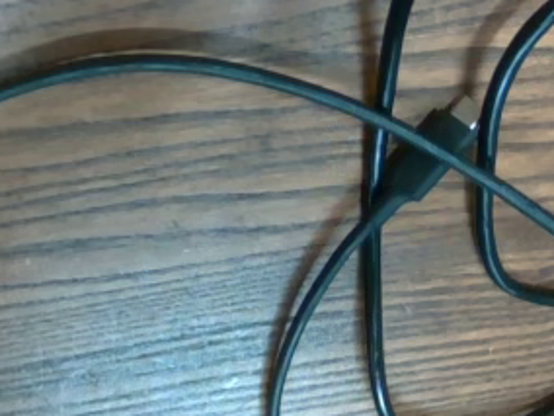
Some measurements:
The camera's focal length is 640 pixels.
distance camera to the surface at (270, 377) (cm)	19.0
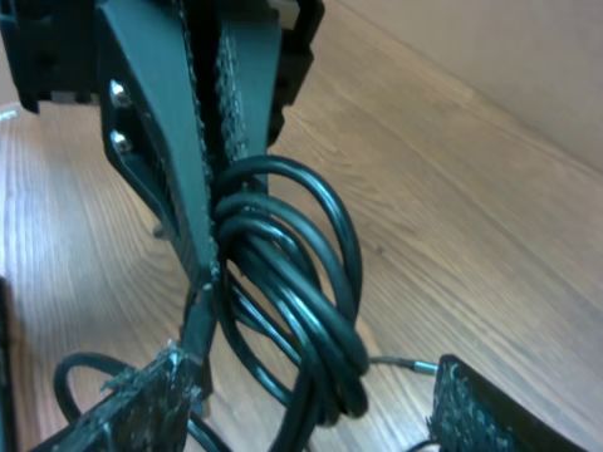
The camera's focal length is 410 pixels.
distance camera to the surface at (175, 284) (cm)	51.2
